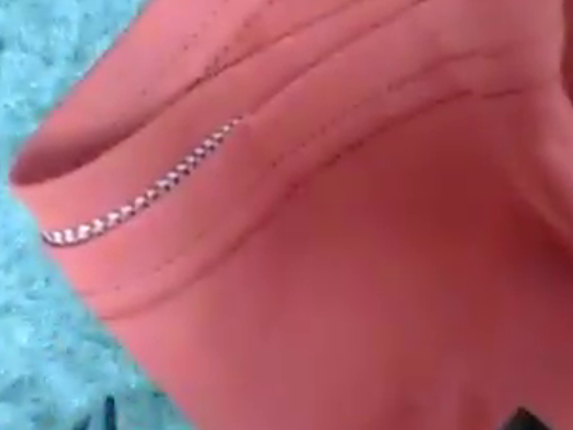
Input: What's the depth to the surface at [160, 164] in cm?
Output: 14.5 cm
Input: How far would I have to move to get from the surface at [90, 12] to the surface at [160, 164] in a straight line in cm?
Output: 2.9 cm
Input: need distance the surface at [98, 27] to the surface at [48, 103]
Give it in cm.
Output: 1.6 cm
